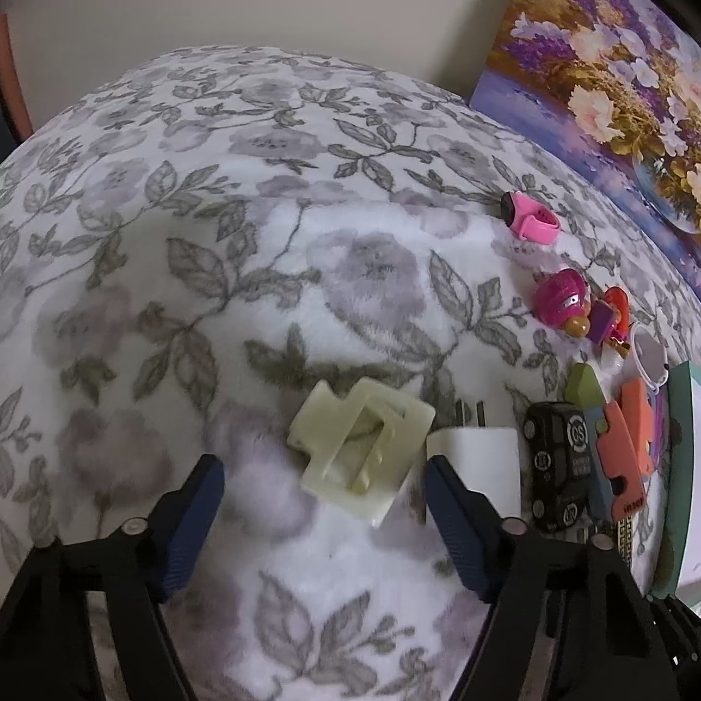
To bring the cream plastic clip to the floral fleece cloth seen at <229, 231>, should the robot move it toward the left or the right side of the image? left
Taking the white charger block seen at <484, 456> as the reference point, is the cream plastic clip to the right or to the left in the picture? left
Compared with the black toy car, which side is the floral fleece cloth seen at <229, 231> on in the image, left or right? left
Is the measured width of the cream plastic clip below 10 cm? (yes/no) yes
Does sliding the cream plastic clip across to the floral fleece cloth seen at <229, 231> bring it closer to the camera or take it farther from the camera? farther
